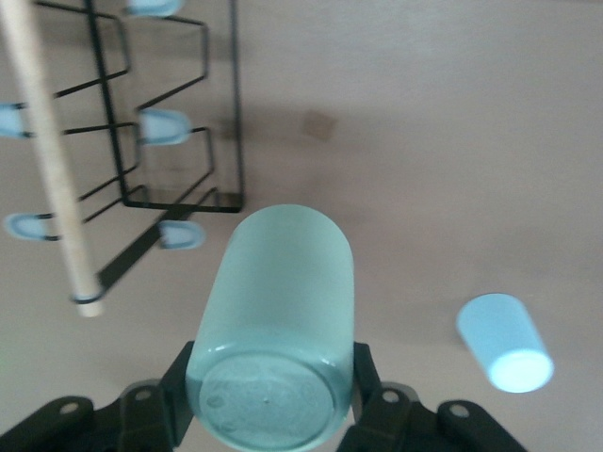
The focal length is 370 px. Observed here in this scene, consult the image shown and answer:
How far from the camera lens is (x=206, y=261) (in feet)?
1.390

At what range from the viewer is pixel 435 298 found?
420 mm

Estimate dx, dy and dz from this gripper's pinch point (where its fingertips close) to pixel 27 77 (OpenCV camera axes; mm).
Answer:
(-125, -133, 14)

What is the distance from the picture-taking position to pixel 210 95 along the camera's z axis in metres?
0.346

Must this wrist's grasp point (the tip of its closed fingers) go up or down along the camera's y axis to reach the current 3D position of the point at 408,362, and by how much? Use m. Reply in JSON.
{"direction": "down", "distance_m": 0.112}

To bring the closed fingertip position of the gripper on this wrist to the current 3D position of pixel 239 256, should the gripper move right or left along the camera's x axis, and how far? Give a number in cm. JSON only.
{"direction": "left", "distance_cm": 1.9}

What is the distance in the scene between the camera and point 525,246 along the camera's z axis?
38.5 cm

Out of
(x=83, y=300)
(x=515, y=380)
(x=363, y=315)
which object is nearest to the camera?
(x=83, y=300)

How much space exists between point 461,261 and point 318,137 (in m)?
0.206

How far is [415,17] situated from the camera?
0.306 m

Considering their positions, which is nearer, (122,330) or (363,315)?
(363,315)

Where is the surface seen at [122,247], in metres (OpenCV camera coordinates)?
(-0.213, 0.023, 0.425)

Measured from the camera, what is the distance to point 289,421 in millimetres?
130

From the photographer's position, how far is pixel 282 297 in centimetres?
13.6

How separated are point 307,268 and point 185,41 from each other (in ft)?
0.908

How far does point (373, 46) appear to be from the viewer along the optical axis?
0.318m

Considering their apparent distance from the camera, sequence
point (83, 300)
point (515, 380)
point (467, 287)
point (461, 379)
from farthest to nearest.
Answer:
1. point (461, 379)
2. point (467, 287)
3. point (515, 380)
4. point (83, 300)

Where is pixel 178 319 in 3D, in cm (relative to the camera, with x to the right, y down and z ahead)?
(-16.0, 11.8, 46.3)

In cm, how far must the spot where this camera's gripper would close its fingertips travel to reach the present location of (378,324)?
30.1

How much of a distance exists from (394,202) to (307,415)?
0.280 meters

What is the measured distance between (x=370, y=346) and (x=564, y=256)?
0.783 feet

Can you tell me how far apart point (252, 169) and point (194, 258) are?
0.431 feet

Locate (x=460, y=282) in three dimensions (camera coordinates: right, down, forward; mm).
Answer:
(176, 62, 409)

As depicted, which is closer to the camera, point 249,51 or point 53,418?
point 53,418

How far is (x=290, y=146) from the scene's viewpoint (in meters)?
0.360

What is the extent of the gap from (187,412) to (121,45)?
335mm

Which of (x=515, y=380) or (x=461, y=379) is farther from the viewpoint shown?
(x=461, y=379)
